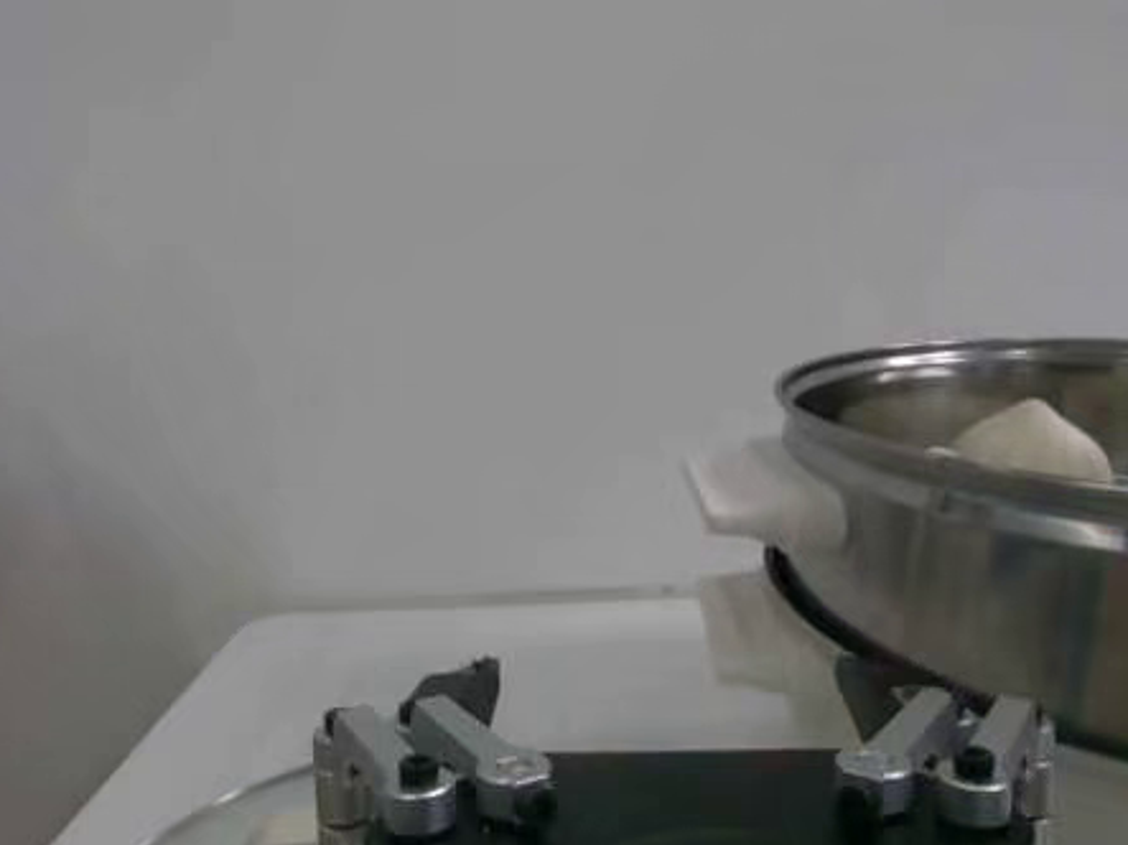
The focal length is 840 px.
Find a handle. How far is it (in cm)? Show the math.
Pixel: (767, 502)
Endpoints: (696, 495), (838, 495)
Apparent size = 838 - 696 = 142 px
True size ≈ 5.0 cm
Distance from the camera = focal length · true size / apparent size = 840 · 5.0 / 142 = 29.6 cm
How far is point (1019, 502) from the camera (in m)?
0.217
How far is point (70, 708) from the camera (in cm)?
68.3
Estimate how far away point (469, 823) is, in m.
0.151
